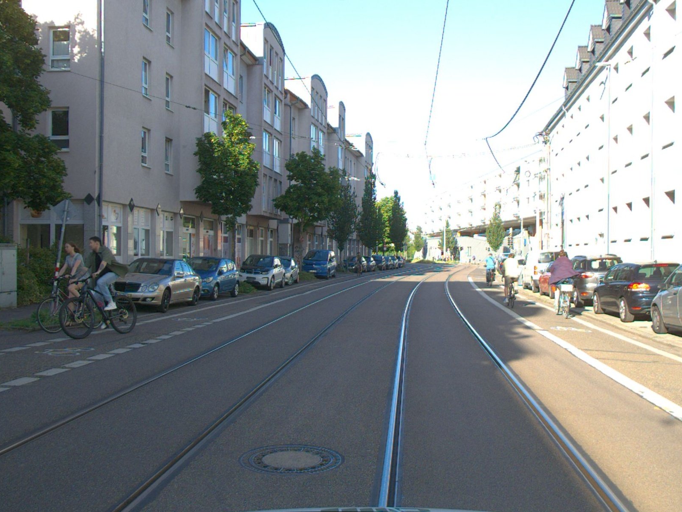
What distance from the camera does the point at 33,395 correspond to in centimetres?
747

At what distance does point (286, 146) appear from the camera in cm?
5282

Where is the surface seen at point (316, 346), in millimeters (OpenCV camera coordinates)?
(-426, 1480, 11785)

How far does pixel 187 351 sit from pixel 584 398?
20.5 feet

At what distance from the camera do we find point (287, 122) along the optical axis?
52.8 m

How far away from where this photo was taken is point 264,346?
11.6 meters

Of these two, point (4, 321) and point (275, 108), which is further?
point (275, 108)

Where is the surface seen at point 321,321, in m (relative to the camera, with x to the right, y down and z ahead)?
(-0.46, 1.44, 16.09)

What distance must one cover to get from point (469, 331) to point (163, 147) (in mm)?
19481

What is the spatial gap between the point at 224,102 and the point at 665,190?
20980 mm

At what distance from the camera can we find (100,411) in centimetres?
683

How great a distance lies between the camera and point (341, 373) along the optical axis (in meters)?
8.89

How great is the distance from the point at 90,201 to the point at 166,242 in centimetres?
695

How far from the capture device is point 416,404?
7182 millimetres

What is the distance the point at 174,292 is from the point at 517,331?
1018 cm

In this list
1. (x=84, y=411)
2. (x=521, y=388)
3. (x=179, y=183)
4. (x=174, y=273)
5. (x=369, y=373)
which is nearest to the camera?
(x=84, y=411)

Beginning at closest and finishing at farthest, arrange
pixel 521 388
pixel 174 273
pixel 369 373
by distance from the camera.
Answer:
pixel 521 388 → pixel 369 373 → pixel 174 273

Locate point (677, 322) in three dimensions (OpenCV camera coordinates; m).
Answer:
(6.90, 1.29, 14.11)

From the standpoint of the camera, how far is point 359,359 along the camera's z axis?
1019cm

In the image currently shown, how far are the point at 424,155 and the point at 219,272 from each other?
1858 centimetres

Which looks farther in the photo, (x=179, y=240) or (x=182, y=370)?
(x=179, y=240)

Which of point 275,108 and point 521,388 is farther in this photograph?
point 275,108

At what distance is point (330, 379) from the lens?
27.7 feet
